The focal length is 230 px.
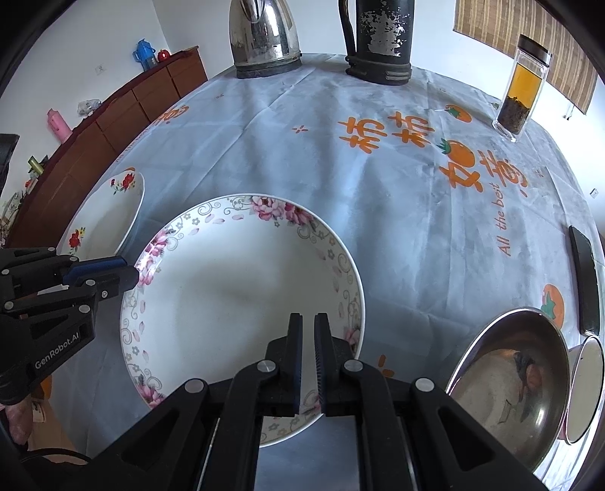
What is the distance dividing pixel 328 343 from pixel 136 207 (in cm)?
25.1

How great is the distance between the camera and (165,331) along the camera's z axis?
15.3 cm

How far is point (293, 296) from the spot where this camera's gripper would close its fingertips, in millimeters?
33

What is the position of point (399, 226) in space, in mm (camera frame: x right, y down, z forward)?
(81, -29, 188)

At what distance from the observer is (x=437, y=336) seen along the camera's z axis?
0.477 feet

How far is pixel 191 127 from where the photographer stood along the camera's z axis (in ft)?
1.015

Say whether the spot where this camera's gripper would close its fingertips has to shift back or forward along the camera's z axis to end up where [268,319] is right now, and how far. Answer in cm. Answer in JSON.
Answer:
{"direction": "forward", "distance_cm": 2.6}

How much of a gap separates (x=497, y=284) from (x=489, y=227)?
2.45 inches

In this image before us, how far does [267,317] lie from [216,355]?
47 millimetres

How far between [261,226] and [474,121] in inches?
16.26

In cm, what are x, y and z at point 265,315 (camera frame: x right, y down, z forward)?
(-2.7, 3.9, 15.6)

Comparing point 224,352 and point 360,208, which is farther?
point 360,208

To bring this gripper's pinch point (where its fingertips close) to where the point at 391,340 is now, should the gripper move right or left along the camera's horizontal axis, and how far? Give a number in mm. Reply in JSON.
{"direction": "right", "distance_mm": 59}

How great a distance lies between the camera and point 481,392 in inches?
3.98

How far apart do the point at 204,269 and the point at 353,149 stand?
7.81 inches

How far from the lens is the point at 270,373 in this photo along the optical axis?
0.073 metres

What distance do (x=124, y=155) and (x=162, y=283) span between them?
1.157ft

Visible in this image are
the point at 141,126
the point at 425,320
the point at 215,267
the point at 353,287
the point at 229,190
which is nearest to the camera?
the point at 353,287

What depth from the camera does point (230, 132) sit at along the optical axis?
281 millimetres

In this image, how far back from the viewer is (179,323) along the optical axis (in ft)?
0.522

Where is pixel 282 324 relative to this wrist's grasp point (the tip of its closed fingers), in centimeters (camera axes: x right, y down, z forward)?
(-1.6, 0.7, 2.4)

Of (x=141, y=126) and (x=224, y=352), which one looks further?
(x=141, y=126)

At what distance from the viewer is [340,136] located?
9.79 inches

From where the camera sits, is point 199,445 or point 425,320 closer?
point 199,445

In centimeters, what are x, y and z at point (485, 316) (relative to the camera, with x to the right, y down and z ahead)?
(14.9, 4.7, 14.5)

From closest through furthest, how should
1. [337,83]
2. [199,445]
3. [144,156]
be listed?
1. [199,445]
2. [144,156]
3. [337,83]

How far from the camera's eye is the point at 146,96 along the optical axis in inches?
47.57
